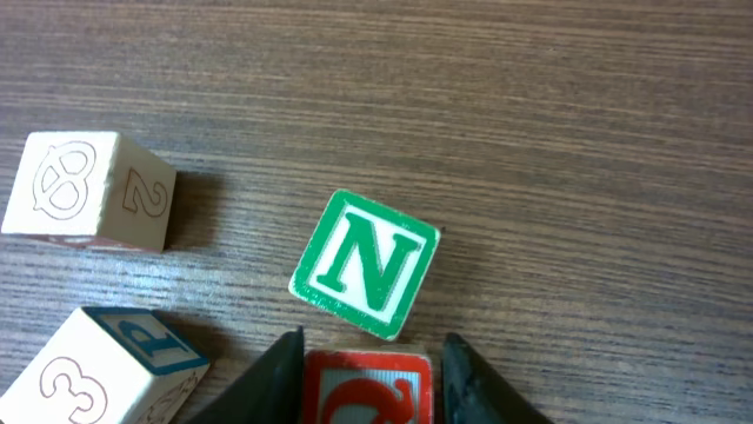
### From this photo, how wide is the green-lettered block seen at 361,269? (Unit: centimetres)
approx. 3.0 centimetres

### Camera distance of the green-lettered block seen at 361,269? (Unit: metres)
approx. 0.095 metres

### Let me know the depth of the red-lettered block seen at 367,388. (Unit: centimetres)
approx. 8.4 centimetres

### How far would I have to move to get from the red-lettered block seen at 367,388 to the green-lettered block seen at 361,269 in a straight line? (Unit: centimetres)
approx. 2.7 centimetres

